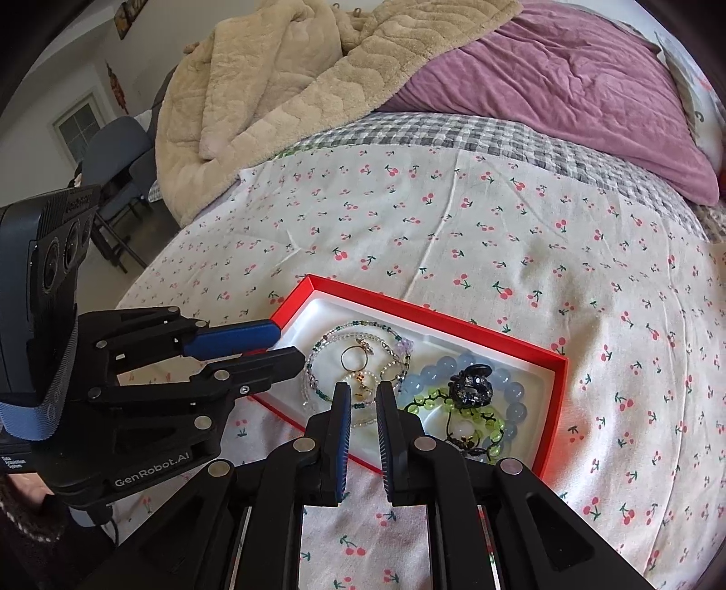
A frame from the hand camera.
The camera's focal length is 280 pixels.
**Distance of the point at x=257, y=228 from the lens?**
Approx. 32.8 cm.

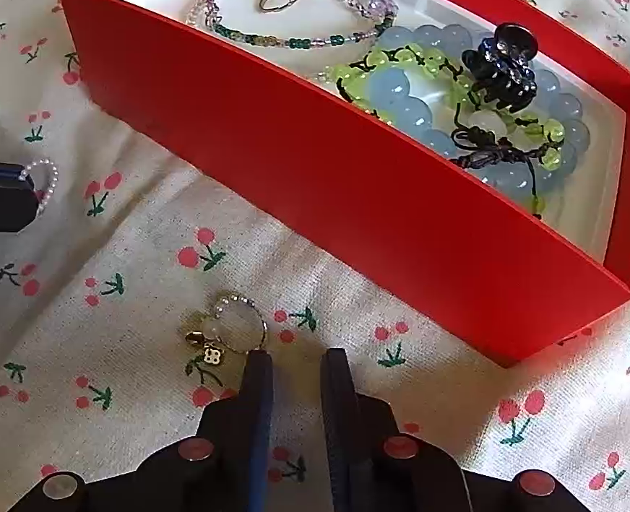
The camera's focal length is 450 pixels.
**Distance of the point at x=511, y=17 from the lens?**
Approx. 12.5 cm.

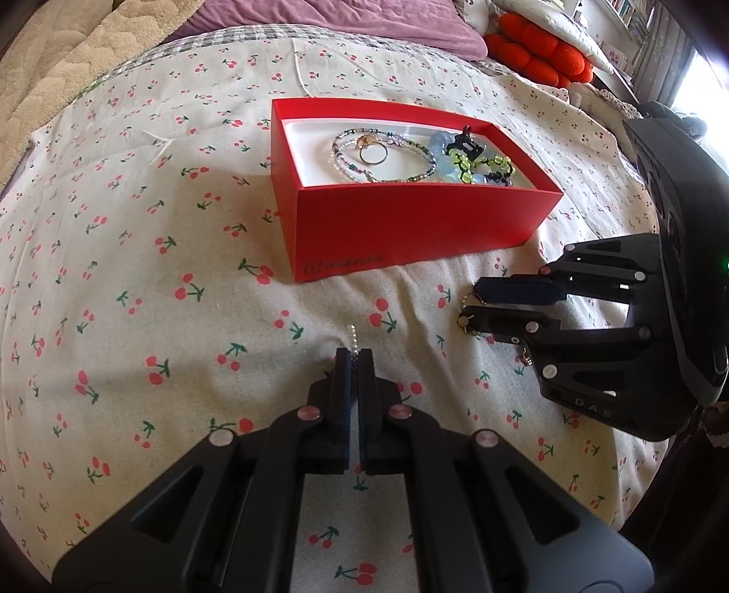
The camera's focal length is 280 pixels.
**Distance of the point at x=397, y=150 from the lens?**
Approx. 15.6 cm.

